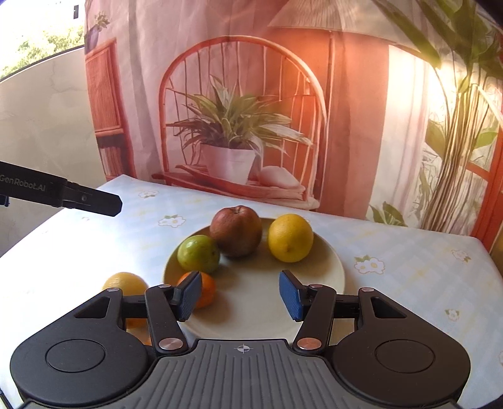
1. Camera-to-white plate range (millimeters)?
233
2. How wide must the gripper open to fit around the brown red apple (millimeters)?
62
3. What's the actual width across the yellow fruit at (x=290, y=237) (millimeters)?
53
